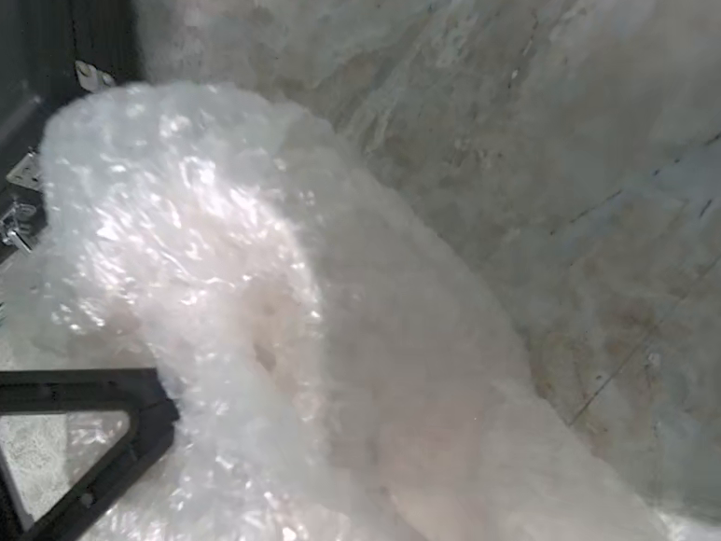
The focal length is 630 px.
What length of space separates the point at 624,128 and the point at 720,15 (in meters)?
0.03

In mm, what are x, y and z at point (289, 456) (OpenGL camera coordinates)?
(-14, -35, -121)

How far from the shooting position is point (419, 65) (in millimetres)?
249

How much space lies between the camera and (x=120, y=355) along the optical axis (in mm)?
152

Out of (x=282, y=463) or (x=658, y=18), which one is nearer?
(x=282, y=463)

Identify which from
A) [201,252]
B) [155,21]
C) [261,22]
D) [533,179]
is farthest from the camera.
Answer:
[155,21]

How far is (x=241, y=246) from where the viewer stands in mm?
135

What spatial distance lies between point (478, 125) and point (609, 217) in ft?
0.18

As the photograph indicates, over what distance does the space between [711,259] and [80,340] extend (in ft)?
0.56

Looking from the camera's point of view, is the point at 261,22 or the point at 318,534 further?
the point at 261,22

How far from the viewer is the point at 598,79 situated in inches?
8.37

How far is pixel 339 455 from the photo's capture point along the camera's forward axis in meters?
0.12

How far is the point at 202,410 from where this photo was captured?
0.13m

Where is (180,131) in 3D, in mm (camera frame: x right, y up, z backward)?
(-41, 29, -143)

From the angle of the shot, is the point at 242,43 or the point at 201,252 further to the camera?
the point at 242,43

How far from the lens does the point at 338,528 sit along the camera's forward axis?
0.384 feet

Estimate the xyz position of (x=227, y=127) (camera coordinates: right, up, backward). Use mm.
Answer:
(-30, 29, -142)

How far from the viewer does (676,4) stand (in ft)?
0.67

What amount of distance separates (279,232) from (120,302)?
0.05m

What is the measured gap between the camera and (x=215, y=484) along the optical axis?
0.13m

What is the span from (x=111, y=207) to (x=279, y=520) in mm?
79

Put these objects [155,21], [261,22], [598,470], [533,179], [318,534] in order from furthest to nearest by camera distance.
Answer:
[155,21] → [261,22] → [533,179] → [598,470] → [318,534]

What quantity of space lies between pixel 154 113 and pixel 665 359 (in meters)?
0.15
